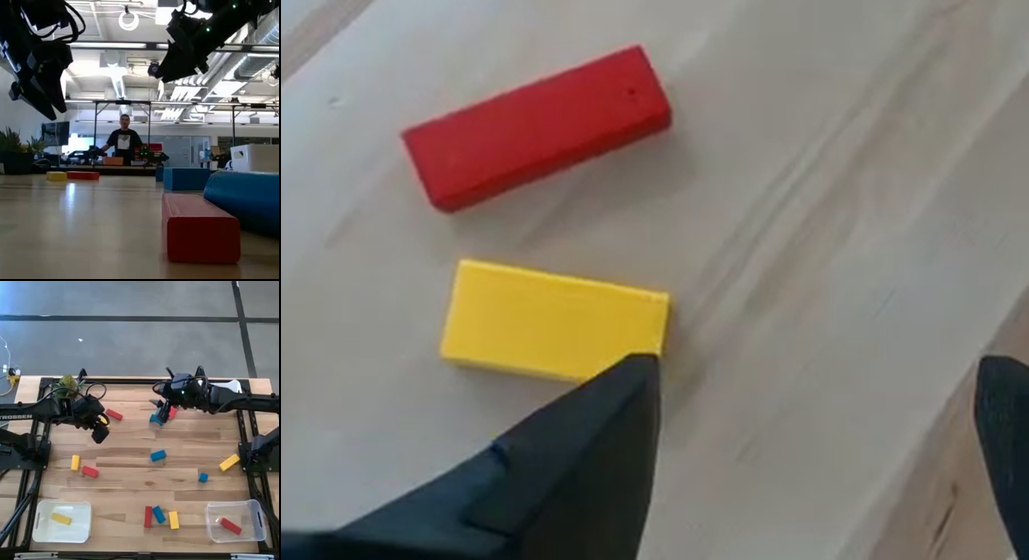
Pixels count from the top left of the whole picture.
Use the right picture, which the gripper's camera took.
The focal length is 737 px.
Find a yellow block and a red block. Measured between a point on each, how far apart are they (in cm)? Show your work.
Yellow block: pixel (558, 325), depth ≈ 21.0 cm
Red block: pixel (538, 130), depth ≈ 21.8 cm
Difference across the image ≈ 5.8 cm
Depth difference = 21.8 − 21.0 = 0.8 cm
Straight-line distance = √(difference across the image² + depth difference²) = √(5.8² + 0.8²) = 5.9 cm
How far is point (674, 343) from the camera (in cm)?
22.7
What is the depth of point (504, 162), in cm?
21.6
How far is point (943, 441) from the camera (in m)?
0.23
